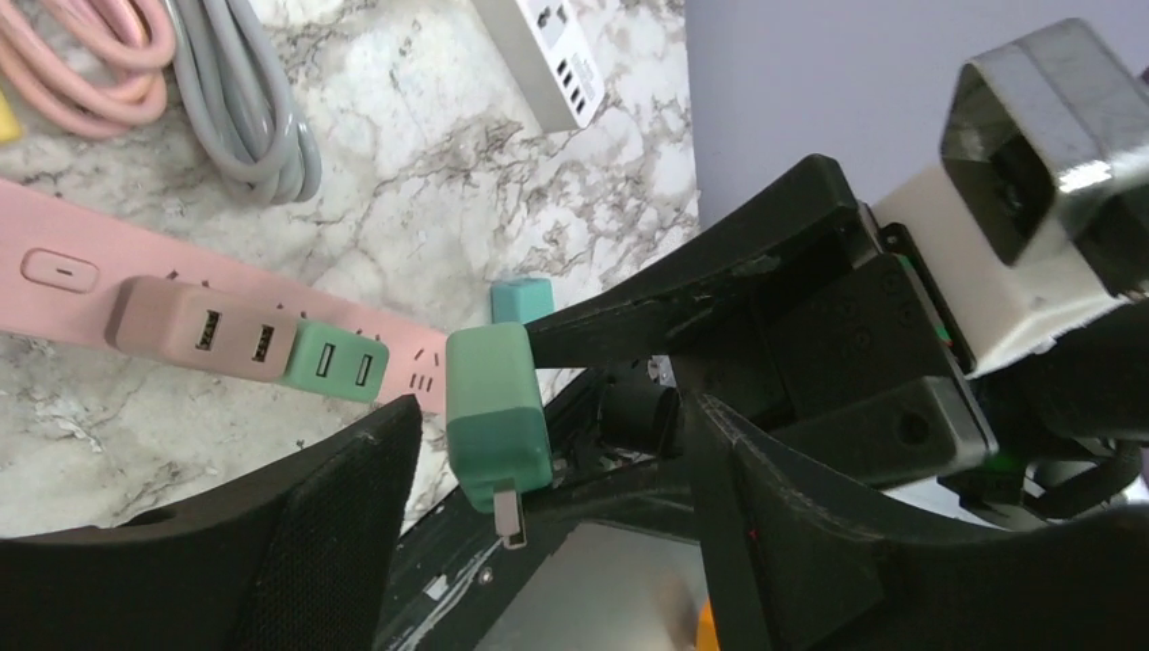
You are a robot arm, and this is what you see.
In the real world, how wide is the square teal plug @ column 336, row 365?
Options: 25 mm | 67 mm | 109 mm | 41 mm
25 mm
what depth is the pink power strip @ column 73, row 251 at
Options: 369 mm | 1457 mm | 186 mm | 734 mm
186 mm
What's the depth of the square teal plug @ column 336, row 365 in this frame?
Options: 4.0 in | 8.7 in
8.7 in
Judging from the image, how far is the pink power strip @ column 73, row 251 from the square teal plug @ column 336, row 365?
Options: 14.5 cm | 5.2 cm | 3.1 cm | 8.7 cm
8.7 cm
